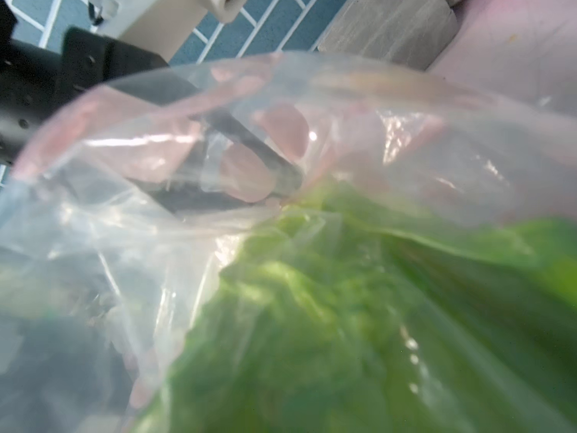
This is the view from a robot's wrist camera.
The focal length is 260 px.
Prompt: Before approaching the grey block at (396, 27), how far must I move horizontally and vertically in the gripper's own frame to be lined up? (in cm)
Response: right: 8.9 cm / up: 11.9 cm

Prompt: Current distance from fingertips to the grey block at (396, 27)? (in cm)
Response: 24.5 cm

